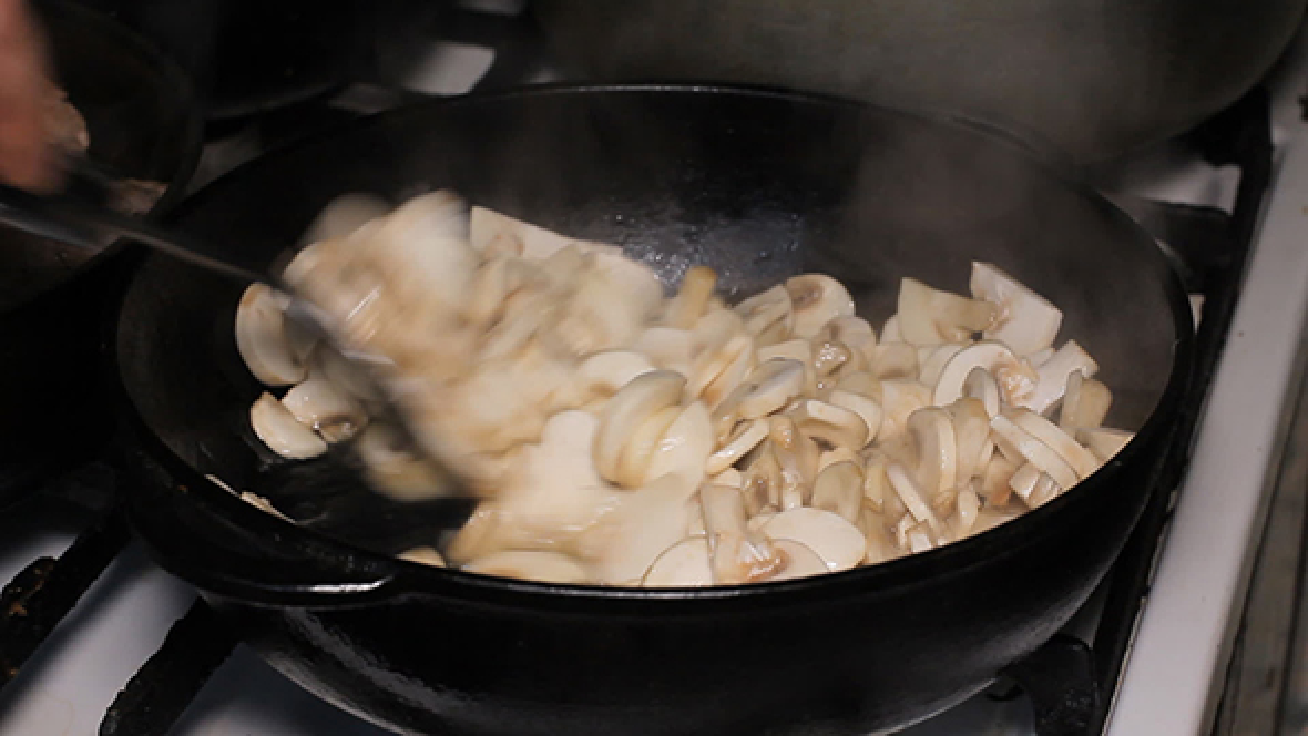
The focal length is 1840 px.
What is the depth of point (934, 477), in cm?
52.6
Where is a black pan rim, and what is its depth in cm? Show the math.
Location: (728, 597)
Endpoints: (151, 446), (1180, 393)
Apparent size = sqrt((1180 - 151)^2 + (446 - 393)^2) = 1030 px
True size ≈ 23.0 cm
Distance = focal length * true size / apparent size = 1840 * 23.0 / 1030 = 41.1 cm
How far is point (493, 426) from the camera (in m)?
0.533
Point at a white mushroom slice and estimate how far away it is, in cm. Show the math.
Location: (530, 566)
Endpoints: (466, 564), (588, 575)
Apparent size = sqrt((588 - 466)^2 + (575 - 564)^2) = 122 px
True size ≈ 3.3 cm
Distance = focal length * true size / apparent size = 1840 * 3.3 / 122 = 49.8 cm
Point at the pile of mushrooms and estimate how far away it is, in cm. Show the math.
Location: (675, 404)
Endpoints: (242, 351), (1114, 451)
Apparent size = sqrt((1114 - 242)^2 + (451 - 351)^2) = 878 px
True size ≈ 26.0 cm
Distance = focal length * true size / apparent size = 1840 * 26.0 / 878 = 54.5 cm
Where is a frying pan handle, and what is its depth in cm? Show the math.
Location: (247, 546)
Endpoints: (127, 499), (391, 597)
Apparent size = sqrt((391 - 127)^2 + (597 - 499)^2) = 282 px
True size ≈ 6.4 cm
Distance = focal length * true size / apparent size = 1840 * 6.4 / 282 = 41.8 cm
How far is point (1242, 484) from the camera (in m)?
0.547
